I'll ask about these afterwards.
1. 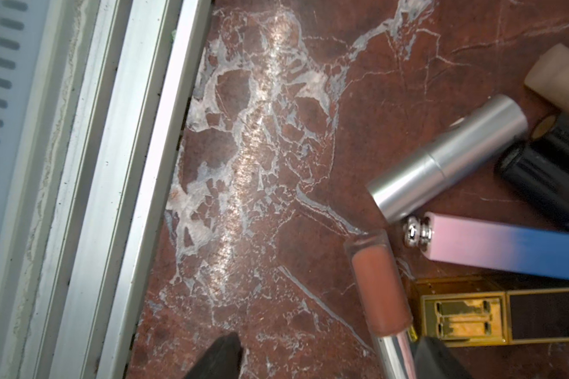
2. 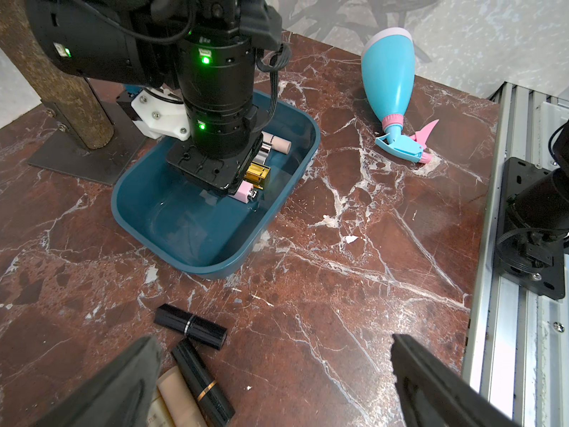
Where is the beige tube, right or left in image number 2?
Left
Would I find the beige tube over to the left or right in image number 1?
Right
